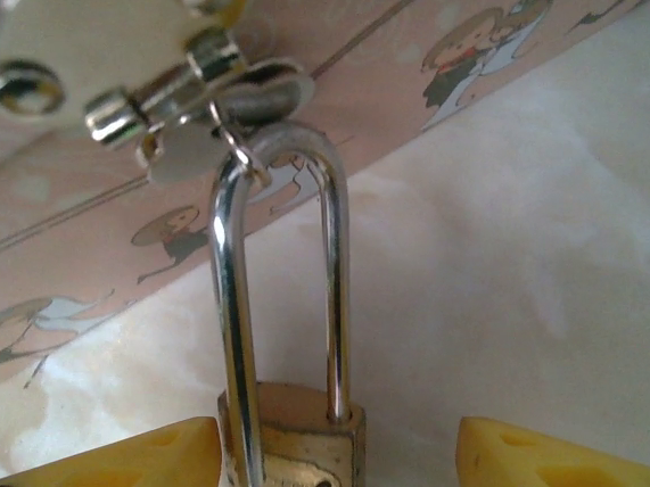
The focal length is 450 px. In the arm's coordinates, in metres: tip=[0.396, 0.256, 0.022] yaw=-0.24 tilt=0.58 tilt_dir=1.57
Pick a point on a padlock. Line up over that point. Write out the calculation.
Padlock: at (294, 439)
Going straight down, the gripper lands at: (339, 440)
Error right in the image ≈ -0.008 m
Error up in the image ≈ 0.002 m
Image right, in the arm's axes = (cos(yaw), sin(yaw)) = (cos(-0.24), sin(-0.24)) = (0.971, -0.238)
Image up, in the arm's axes = (-sin(yaw), cos(yaw)) = (0.238, 0.971)
Move = error right × image right + error up × image up = -0.008 × (0.971, -0.238) + 0.002 × (0.238, 0.971) = (-0.007, 0.004) m
Goal = tip + move = (0.396, 0.256) + (-0.007, 0.004) = (0.389, 0.260) m
Distance to move = √((-0.007)² + 0.004²) = 0.008 m
Lined up before the move (within 0.02 m)? 0.008 < 0.02, so yes
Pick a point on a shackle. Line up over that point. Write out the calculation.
Shackle: at (281, 138)
Going straight down, the gripper lands at: (339, 440)
Error right in the image ≈ -0.003 m
Error up in the image ≈ 0.051 m
Image right, in the arm's axes = (cos(yaw), sin(yaw)) = (cos(-0.24), sin(-0.24)) = (0.971, -0.238)
Image up, in the arm's axes = (-sin(yaw), cos(yaw)) = (0.238, 0.971)
Move = error right × image right + error up × image up = -0.003 × (0.971, -0.238) + 0.051 × (0.238, 0.971) = (0.009, 0.050) m
Goal = tip + move = (0.396, 0.256) + (0.009, 0.050) = (0.405, 0.306) m
Distance to move = √(0.009² + 0.050²) = 0.051 m
Lined up before the move (within 0.02 m)? 0.051 ≥ 0.02, so no
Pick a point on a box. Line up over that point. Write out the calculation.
Box: at (76, 237)
Going straight down, the gripper lands at: (339, 440)
Error right in the image ≈ -0.039 m
Error up in the image ≈ 0.039 m
Image right, in the arm's axes = (cos(yaw), sin(yaw)) = (cos(-0.24), sin(-0.24)) = (0.971, -0.238)
Image up, in the arm's axes = (-sin(yaw), cos(yaw)) = (0.238, 0.971)
Move = error right × image right + error up × image up = -0.039 × (0.971, -0.238) + 0.039 × (0.238, 0.971) = (-0.029, 0.047) m
Goal = tip + move = (0.396, 0.256) + (-0.029, 0.047) = (0.367, 0.303) m
Distance to move = √((-0.029)² + 0.047²) = 0.055 m
Lined up before the move (within 0.02 m)? 0.055 ≥ 0.02, so no
